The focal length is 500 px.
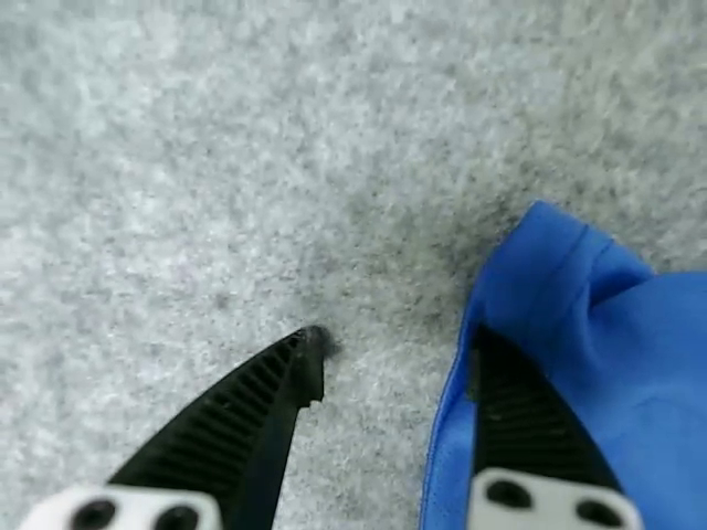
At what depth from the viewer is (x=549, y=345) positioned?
0.370 ft

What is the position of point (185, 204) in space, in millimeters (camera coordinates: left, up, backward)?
(33, 12, -106)

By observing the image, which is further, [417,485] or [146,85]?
[417,485]

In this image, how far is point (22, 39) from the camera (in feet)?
0.304

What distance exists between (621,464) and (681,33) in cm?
9.6

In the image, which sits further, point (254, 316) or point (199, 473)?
point (254, 316)

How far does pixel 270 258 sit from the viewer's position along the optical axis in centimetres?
11.1

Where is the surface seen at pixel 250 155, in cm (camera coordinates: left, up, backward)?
(1.8, 2.1, -10.2)

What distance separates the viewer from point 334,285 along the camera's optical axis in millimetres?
114

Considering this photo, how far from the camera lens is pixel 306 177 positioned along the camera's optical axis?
10.4cm

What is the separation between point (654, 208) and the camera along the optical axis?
10.8 cm

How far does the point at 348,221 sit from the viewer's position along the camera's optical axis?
0.108 m

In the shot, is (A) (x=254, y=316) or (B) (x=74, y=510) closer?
(B) (x=74, y=510)

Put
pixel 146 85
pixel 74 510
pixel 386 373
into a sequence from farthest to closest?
pixel 386 373 > pixel 146 85 > pixel 74 510

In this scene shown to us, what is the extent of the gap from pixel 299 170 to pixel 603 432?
92 mm

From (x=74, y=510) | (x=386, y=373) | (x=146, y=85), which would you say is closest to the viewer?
(x=74, y=510)

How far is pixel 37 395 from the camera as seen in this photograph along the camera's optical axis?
0.123 m

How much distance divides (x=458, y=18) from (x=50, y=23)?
0.246 feet

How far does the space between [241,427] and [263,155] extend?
53 millimetres

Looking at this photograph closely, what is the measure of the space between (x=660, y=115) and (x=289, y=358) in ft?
0.298

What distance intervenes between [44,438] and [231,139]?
0.092 metres

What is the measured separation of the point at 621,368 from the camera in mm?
111

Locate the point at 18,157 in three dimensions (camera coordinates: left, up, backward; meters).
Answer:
(0.064, 0.021, -0.101)
